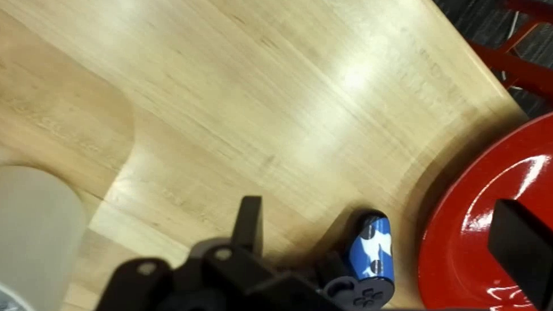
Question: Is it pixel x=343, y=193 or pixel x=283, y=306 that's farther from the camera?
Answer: Pixel x=343, y=193 is the more distant one.

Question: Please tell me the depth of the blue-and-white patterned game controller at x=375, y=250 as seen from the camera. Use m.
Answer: I'd say 0.314 m.

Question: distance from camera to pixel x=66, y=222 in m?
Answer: 0.271 m from the camera.

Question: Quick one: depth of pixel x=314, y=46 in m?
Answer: Somewhere near 0.288 m.

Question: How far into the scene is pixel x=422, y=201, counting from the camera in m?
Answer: It's 0.356 m away.

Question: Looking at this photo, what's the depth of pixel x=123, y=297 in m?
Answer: Estimated at 0.096 m.

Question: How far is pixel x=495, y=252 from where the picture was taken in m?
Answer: It's roughly 0.151 m from the lens.

